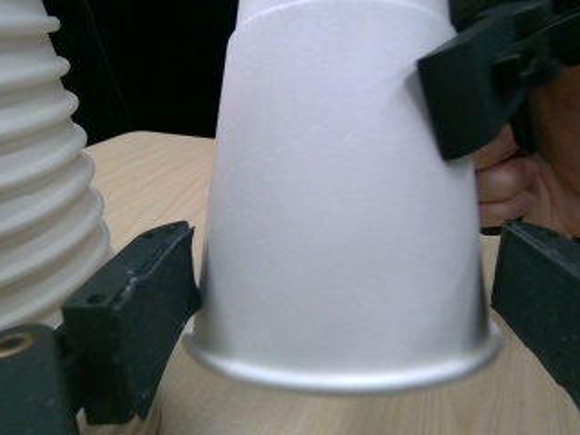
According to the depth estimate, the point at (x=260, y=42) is 0.089 meters from the camera.
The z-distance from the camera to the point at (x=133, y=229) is 0.354 meters.
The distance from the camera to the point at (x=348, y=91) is 0.082 meters.
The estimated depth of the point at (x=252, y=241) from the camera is 0.091 meters.
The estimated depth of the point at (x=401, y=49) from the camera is 0.082 meters.
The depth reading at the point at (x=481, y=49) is 0.081 meters.
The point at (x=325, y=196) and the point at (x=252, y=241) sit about 0.020 meters from each other.
